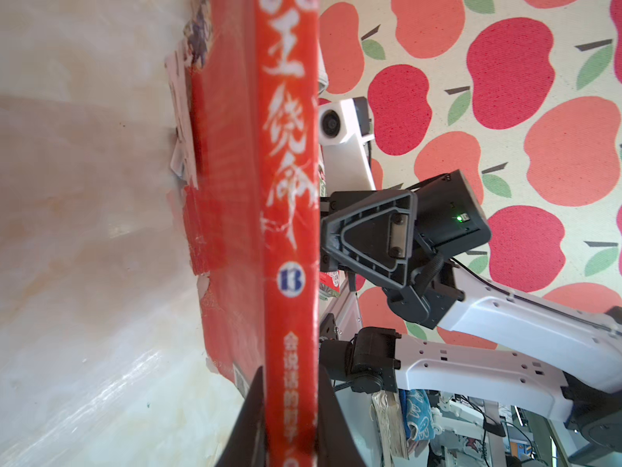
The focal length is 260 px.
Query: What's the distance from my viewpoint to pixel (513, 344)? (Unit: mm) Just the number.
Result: 284
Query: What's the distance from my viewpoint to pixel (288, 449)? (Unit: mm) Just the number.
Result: 63
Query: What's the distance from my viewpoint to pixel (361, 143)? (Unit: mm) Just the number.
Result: 215
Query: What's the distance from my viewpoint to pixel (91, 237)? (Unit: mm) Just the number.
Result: 185
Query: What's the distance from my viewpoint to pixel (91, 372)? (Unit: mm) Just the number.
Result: 177
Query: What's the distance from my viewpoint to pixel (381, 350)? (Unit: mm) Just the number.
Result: 428
